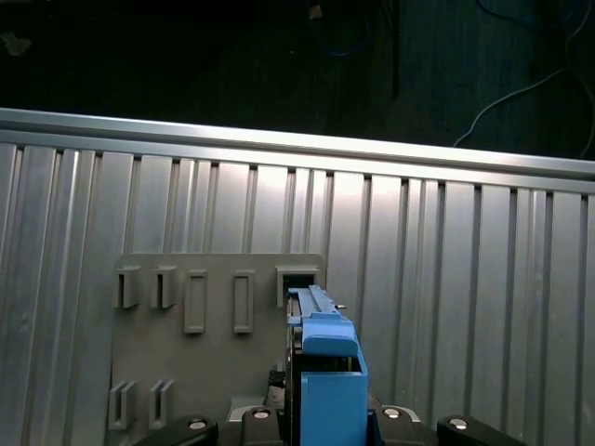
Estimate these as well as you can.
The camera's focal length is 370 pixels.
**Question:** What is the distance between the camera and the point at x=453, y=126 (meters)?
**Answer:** About 1.211 m.

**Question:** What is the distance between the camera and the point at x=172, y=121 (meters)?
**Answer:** About 1.173 m.

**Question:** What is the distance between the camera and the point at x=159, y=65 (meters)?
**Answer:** About 1.185 m.

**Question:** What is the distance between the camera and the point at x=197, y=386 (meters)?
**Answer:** About 0.356 m.

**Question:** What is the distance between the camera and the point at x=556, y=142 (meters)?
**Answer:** About 1.231 m.

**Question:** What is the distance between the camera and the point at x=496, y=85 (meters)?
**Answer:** About 1.230 m.

